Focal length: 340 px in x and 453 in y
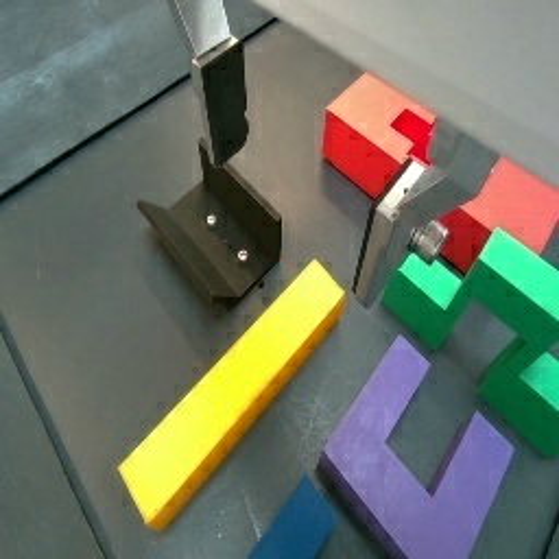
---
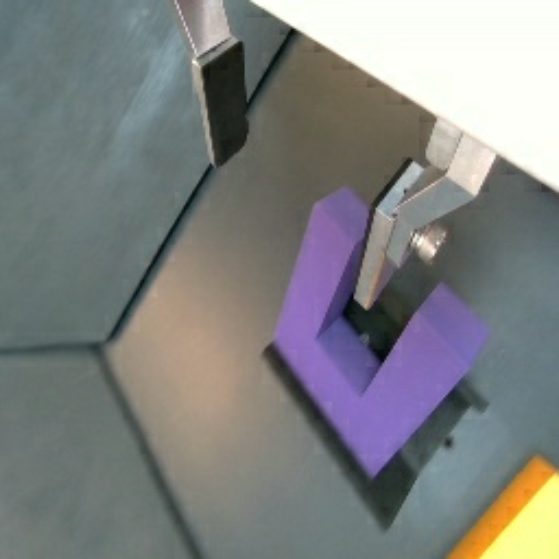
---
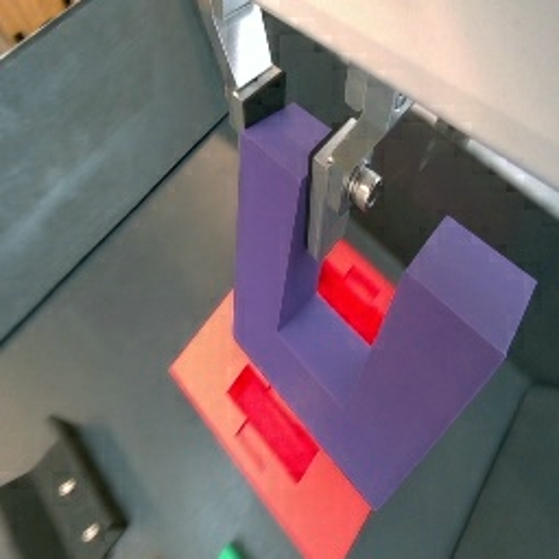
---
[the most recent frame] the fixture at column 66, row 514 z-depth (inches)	15.1
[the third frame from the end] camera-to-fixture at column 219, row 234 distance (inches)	14.2
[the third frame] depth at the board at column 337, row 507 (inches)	13.0
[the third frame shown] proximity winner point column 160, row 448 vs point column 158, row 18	point column 160, row 448
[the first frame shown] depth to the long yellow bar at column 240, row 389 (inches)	10.1
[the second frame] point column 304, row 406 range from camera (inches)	9.4
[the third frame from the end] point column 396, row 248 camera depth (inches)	4.7
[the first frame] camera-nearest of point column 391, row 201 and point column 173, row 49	point column 391, row 201
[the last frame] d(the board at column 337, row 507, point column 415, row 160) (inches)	12.0
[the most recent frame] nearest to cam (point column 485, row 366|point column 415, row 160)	point column 485, row 366
